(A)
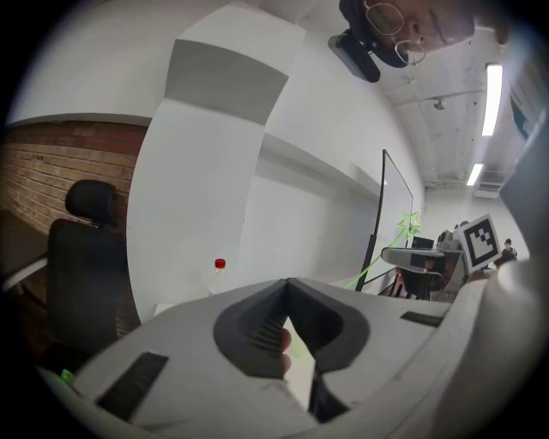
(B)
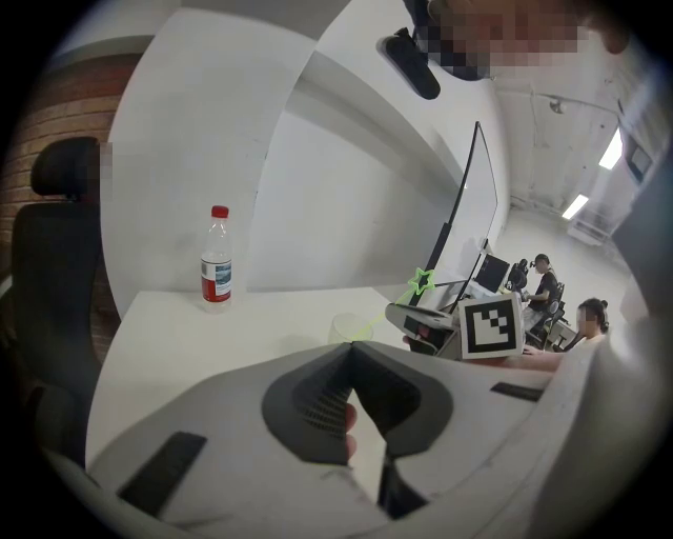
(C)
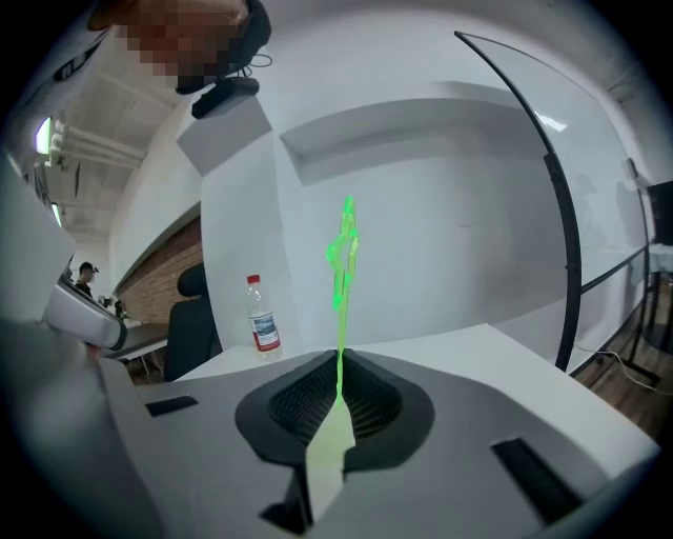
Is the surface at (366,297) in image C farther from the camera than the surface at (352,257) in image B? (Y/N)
N
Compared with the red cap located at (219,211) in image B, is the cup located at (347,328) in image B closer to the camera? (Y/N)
N
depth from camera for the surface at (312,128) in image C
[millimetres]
457 mm
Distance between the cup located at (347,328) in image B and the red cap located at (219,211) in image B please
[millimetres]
340 mm
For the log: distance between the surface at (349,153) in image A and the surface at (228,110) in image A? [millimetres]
756 mm
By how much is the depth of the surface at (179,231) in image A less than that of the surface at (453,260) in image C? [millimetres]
137 mm
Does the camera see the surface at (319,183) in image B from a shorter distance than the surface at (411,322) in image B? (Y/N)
N
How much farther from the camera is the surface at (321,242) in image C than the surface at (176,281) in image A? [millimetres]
247 mm
